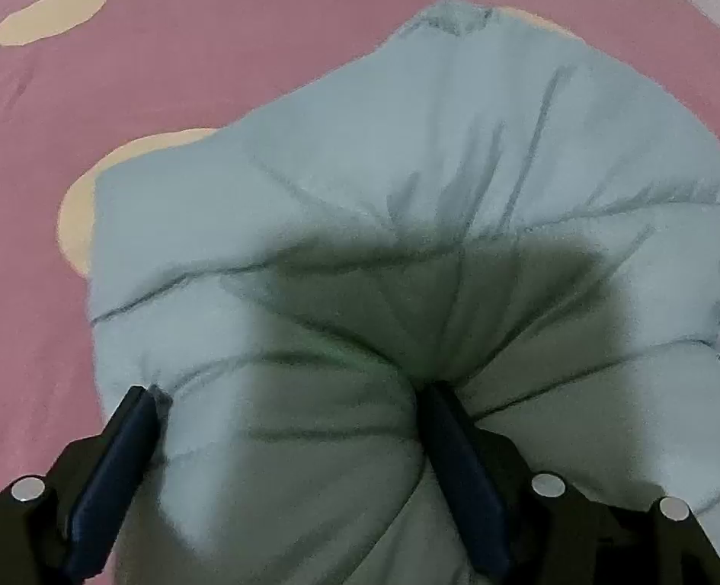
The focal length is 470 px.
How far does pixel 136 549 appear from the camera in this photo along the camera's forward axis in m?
0.080

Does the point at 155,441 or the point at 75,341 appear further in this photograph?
the point at 75,341

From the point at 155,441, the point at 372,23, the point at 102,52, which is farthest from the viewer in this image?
the point at 372,23

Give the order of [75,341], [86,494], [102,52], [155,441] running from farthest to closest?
[102,52] > [75,341] > [155,441] > [86,494]

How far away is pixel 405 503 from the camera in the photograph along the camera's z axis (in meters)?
0.090

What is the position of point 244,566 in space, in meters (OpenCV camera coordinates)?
(-0.019, 0.051, 0.074)

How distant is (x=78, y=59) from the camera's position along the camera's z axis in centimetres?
22.9

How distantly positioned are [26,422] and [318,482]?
10.6cm

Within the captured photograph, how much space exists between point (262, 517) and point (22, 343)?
118 mm

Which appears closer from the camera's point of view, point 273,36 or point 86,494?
point 86,494

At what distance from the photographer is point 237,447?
0.281 ft

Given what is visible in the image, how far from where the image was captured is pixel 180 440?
9.0cm

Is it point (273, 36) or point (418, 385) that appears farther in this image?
point (273, 36)

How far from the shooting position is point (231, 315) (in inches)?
3.89

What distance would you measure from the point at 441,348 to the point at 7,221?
0.605 feet

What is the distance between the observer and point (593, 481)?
0.090 m

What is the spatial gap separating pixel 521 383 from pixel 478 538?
4.2cm

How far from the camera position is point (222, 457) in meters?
0.085

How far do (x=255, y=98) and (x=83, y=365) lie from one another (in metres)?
0.150

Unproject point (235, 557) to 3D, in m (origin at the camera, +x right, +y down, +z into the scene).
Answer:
(-0.021, 0.049, 0.075)

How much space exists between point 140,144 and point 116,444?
158 millimetres

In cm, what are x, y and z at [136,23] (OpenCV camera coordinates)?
(-14.6, -18.4, 25.5)

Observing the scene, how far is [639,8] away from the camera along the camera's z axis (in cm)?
42.0
